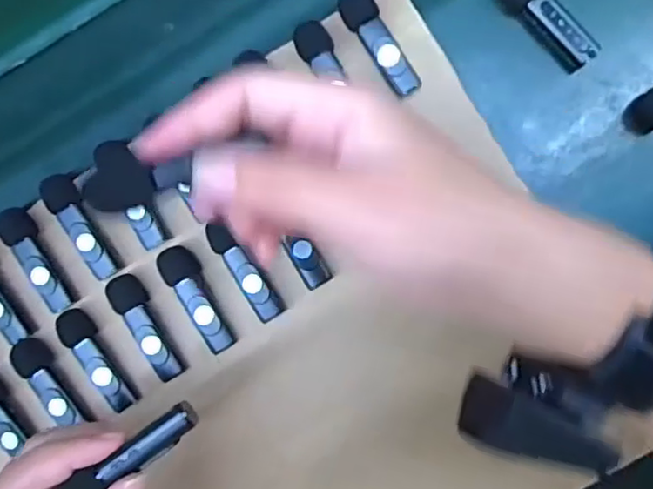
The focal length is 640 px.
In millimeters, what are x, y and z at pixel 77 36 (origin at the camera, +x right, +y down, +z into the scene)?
(-150, -125, 382)

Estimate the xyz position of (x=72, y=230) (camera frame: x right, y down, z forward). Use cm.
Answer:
(-14.2, -0.8, 35.7)

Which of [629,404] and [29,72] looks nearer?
[629,404]

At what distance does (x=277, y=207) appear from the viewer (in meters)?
0.21

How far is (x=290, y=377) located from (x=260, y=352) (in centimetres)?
2.2

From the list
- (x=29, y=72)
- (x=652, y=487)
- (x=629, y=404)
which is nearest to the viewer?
(x=629, y=404)

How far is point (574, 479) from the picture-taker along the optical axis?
1.163ft

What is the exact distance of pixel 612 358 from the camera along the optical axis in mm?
233

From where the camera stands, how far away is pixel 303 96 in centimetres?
21.6

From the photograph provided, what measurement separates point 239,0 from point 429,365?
0.24 metres

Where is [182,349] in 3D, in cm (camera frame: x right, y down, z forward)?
(-8.2, 5.9, 36.0)

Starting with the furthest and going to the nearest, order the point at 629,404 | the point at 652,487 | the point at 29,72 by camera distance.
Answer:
the point at 29,72 → the point at 652,487 → the point at 629,404

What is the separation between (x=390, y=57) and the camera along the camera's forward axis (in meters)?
0.35

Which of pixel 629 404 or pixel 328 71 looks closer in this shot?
pixel 629 404

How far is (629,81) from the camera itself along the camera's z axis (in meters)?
0.35

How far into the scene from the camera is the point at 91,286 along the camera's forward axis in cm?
36.5

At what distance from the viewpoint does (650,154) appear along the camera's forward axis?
352 millimetres

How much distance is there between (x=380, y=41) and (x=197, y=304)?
0.18m

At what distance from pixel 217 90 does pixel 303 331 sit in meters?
0.18

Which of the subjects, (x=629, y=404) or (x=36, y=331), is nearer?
(x=629, y=404)

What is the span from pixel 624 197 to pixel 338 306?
171mm

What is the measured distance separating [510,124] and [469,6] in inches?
2.81

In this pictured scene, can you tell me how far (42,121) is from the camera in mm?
371
